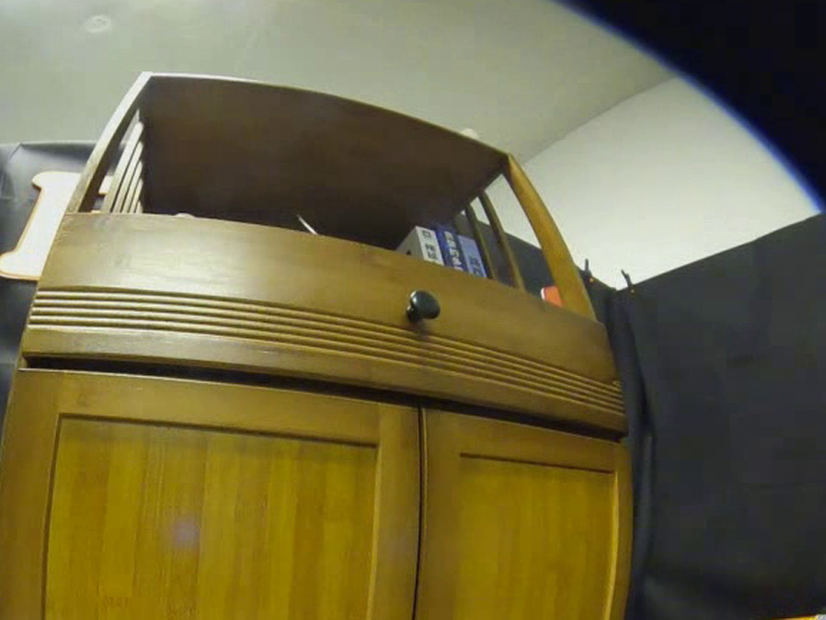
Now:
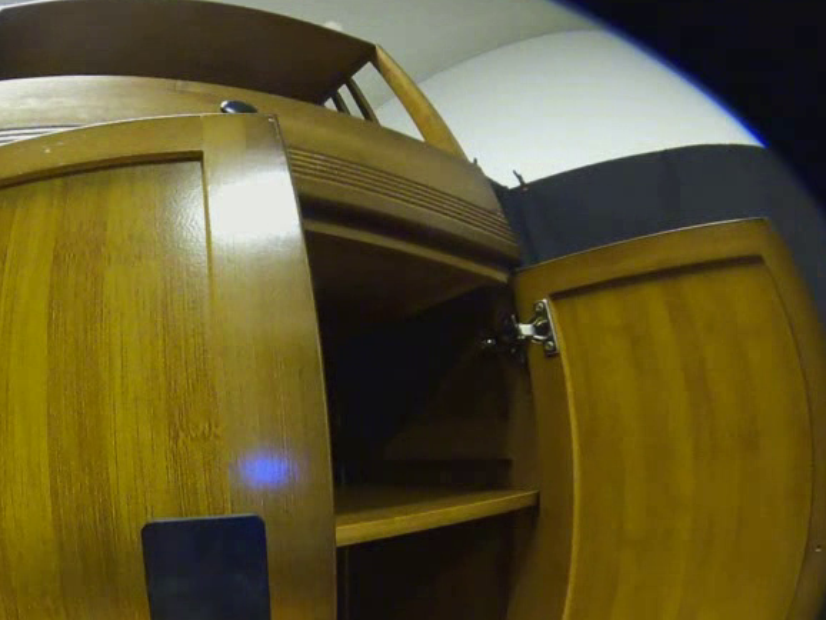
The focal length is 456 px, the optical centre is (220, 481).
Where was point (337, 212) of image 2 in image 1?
[492, 409]
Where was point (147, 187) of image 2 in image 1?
[376, 429]
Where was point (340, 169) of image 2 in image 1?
[498, 362]
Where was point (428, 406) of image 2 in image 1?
hidden
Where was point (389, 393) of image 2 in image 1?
hidden
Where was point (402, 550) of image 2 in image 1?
out of view
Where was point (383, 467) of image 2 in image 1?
hidden
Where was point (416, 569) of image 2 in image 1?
out of view
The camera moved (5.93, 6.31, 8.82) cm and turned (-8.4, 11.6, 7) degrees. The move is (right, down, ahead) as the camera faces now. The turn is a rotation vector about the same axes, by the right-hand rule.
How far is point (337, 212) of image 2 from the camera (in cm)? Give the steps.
Match in image 1: (492, 409)
Lens distortion: too large to triangulate
Estimated depth ≈ 23.6 cm
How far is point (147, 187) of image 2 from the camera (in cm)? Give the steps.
Match in image 1: (376, 429)
Lens distortion: too large to triangulate
Estimated depth ≈ 15.0 cm
